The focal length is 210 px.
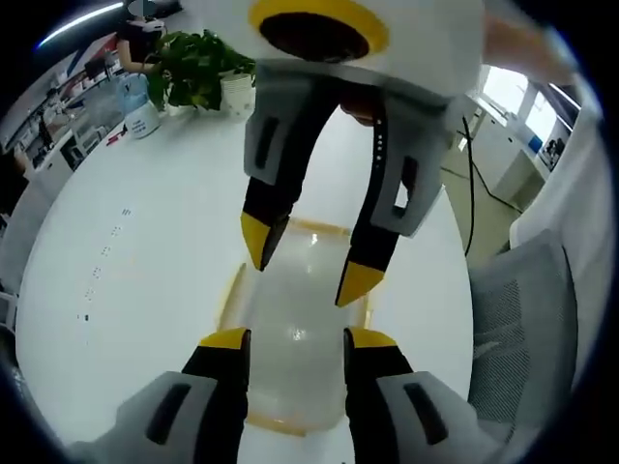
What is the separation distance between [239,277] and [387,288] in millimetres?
178

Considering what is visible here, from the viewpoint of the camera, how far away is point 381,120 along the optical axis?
2.70 inches

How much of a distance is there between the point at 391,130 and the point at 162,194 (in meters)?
0.36

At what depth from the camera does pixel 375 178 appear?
0.266 feet

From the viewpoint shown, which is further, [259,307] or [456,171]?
[456,171]

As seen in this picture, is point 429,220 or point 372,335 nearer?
point 372,335

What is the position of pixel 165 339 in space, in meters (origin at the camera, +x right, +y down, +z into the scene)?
(-0.164, 0.125, 0.175)

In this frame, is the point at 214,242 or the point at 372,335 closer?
the point at 372,335

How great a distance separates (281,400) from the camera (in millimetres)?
157

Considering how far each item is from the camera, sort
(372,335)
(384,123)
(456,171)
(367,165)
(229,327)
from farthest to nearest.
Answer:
1. (456,171)
2. (367,165)
3. (229,327)
4. (372,335)
5. (384,123)

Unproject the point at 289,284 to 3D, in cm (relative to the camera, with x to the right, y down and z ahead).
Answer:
(-1.8, 5.8, 22.8)

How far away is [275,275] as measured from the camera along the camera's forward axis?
0.23 m

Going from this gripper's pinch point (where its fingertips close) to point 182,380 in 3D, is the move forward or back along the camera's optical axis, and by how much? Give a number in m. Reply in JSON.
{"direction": "back", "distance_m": 0.074}

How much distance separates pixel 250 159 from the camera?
3.83 inches

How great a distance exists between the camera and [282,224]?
12.6 cm

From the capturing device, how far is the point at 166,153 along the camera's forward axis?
0.36 meters

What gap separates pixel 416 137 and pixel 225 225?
0.828ft

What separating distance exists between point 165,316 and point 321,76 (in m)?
0.27

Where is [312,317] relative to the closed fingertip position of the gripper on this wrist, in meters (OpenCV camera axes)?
(0.011, 0.040, 0.085)

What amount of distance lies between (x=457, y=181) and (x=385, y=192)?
2.22 metres

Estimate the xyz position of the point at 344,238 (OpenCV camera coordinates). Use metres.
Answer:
(0.051, 0.006, 0.265)

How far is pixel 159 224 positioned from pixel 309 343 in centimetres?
27.2

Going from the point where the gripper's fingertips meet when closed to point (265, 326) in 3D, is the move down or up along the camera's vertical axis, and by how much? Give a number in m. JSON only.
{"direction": "down", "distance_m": 0.048}

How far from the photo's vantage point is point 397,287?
0.760 ft

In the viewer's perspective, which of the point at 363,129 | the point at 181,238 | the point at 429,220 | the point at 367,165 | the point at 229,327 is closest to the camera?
the point at 229,327

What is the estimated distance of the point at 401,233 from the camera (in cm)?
8.6

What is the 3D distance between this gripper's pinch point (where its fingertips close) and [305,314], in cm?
9.4
